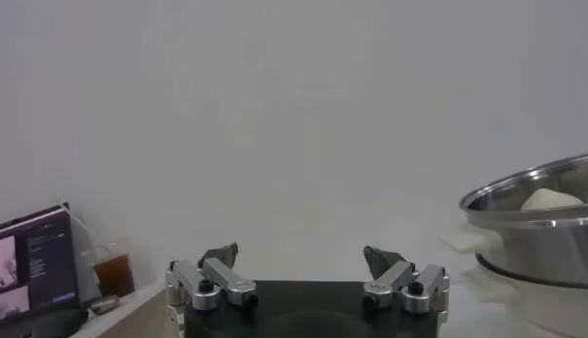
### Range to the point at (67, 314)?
~21.2in

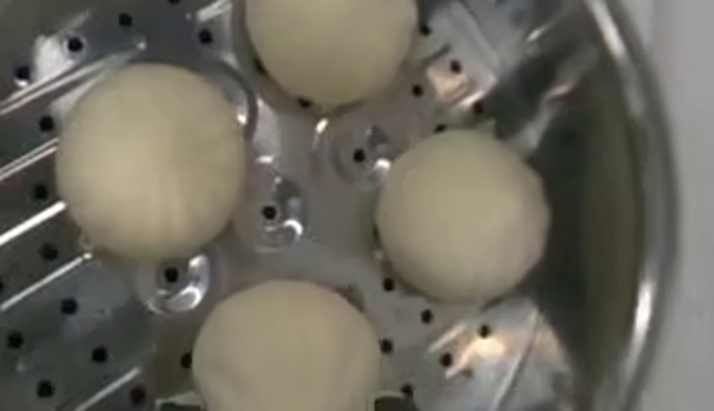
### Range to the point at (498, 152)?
~11.9in

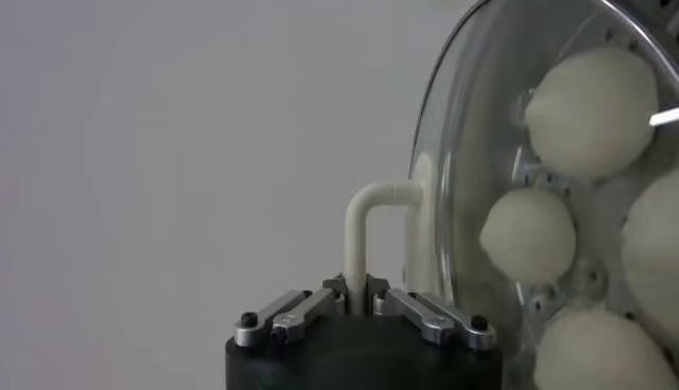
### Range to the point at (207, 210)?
~20.3in

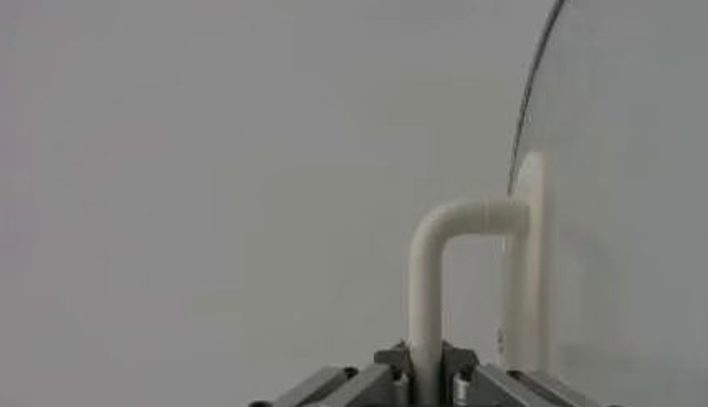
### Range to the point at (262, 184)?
~24.9in

